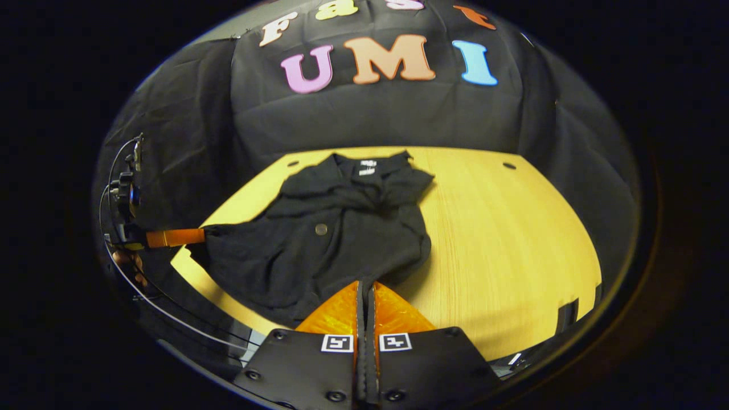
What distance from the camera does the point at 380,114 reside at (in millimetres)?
673

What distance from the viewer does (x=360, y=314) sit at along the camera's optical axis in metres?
0.099

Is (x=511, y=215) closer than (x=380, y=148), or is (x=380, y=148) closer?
(x=511, y=215)

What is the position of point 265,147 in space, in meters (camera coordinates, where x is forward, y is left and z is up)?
(0.909, 0.555, 0.500)

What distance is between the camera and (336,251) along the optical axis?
297mm

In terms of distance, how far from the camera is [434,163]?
0.546 metres

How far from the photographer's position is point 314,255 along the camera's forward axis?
289mm

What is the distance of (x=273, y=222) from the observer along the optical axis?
38.1cm

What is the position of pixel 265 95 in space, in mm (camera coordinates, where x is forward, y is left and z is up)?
(666, 502, 760)

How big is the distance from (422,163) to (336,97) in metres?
0.519

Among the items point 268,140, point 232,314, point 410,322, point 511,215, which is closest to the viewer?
point 410,322

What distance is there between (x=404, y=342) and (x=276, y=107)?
42.57 inches

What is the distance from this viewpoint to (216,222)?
42.8 centimetres

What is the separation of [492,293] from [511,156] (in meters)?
0.736

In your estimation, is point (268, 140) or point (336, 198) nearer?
point (336, 198)

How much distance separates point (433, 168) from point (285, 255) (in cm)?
48.5

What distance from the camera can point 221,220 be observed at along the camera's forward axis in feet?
1.411

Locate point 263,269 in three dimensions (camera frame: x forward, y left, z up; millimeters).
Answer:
(262, 153, -83)

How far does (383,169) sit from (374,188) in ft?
0.500

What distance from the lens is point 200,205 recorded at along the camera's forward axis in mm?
735

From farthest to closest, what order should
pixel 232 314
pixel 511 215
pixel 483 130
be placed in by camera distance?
pixel 483 130, pixel 511 215, pixel 232 314

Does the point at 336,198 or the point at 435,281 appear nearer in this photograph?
the point at 435,281

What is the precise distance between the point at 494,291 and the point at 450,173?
402 mm
